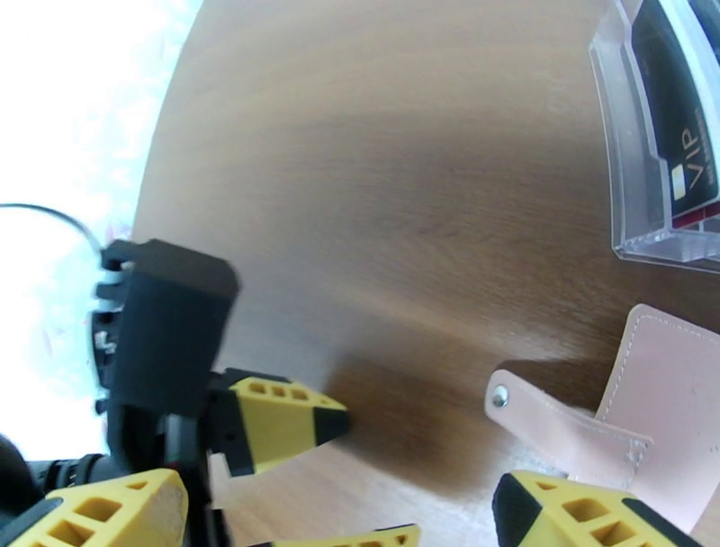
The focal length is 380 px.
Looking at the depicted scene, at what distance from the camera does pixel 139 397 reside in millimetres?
98

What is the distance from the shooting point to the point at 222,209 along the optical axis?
290 millimetres

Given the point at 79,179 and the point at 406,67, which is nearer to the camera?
the point at 406,67

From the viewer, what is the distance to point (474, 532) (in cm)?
15.7

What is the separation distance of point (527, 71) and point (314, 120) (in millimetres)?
140

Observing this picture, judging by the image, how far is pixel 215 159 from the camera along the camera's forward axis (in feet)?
0.992

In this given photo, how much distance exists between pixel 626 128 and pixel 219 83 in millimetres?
350

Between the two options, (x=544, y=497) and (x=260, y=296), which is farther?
(x=260, y=296)

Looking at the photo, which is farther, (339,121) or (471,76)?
(339,121)

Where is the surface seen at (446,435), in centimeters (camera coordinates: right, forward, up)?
(4.5, 17.1, -6.6)

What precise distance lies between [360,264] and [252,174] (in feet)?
0.409

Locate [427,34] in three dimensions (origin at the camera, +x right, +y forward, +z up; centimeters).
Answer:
(4.4, 17.6, 15.4)

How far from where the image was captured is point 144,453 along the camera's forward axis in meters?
0.127

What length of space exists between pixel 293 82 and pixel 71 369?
51.8 centimetres

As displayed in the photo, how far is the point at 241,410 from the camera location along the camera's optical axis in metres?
0.166

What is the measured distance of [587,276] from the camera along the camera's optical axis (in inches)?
5.22

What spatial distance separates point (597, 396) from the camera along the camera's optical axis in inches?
5.02
